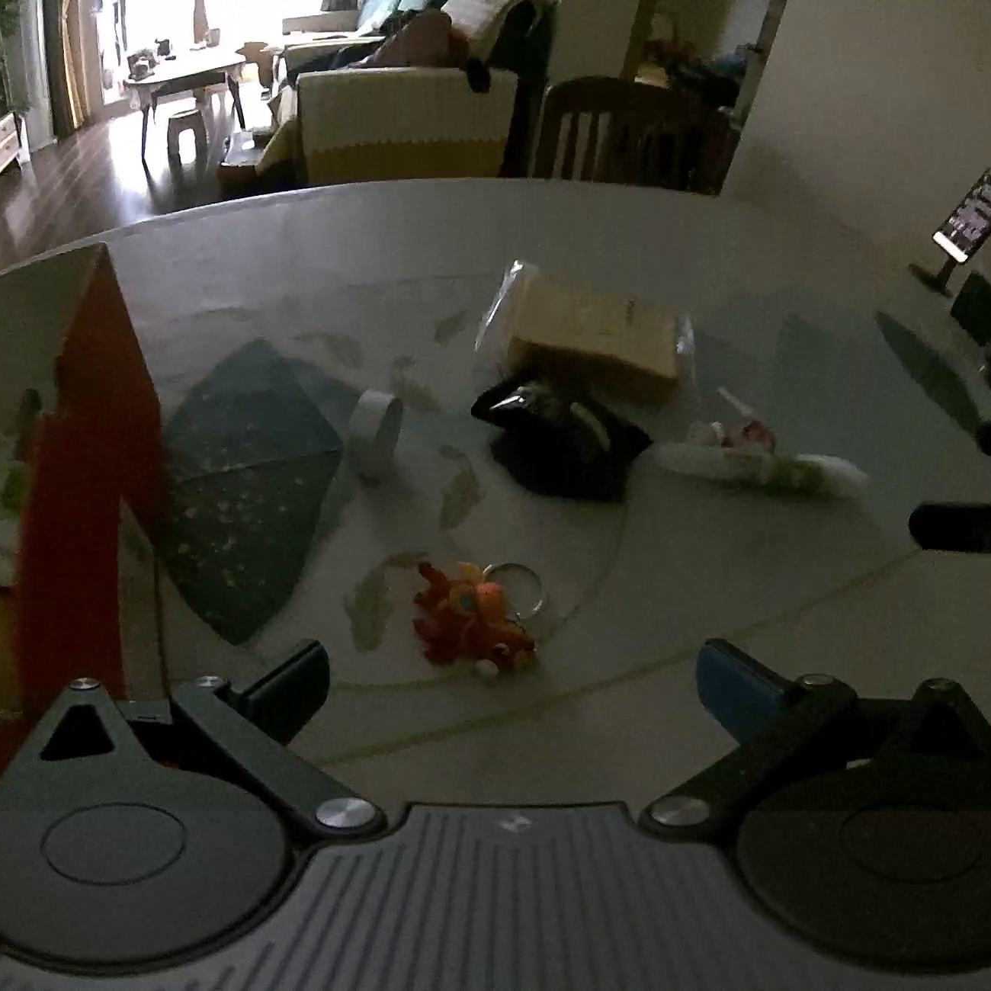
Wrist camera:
Out of the red box located at (86, 489) and the round table located at (673, 229), which one is the farther away? Reply in plain English.

Given the red box located at (86, 489) and the round table located at (673, 229), the farther one from the lens is the round table.

Do you know how wide the orange plush keychain located at (475, 614) is (cm)? Reply in plain English.

The orange plush keychain located at (475, 614) is roughly 4.3 cm across.

Of the stand located at (943, 275) and the black pouch located at (570, 447), which has the smaller depth? Reply in plain English.

Of the stand located at (943, 275) and the black pouch located at (570, 447), the camera is closer to the black pouch.

What's farther from the viewpoint: the orange plush keychain located at (475, 614) or the white-and-green plush tube located at (757, 462)? Reply in plain English.

Measured from the camera, the farther of the orange plush keychain located at (475, 614) and the white-and-green plush tube located at (757, 462) is the white-and-green plush tube.

